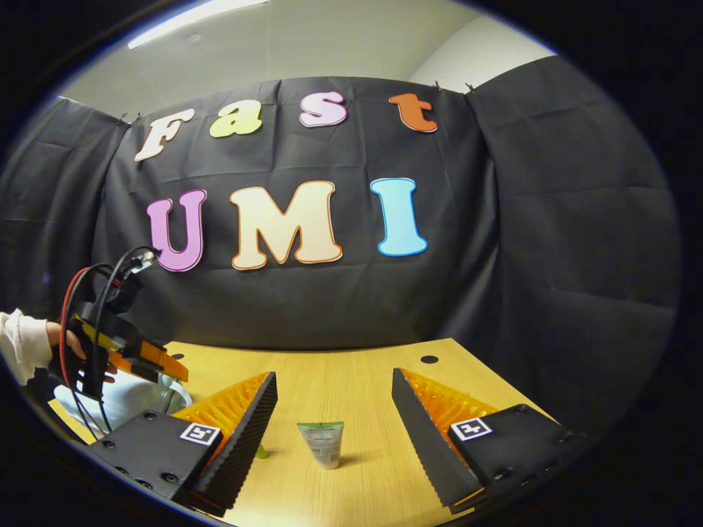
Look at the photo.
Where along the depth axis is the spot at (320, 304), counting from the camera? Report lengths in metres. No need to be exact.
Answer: 0.75
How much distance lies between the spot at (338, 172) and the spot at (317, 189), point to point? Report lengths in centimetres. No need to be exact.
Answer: 11
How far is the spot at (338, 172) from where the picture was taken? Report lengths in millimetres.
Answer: 807
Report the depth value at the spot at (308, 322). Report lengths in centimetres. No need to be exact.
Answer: 75
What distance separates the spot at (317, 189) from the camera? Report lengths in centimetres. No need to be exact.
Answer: 79
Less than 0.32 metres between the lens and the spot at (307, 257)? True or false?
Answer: False
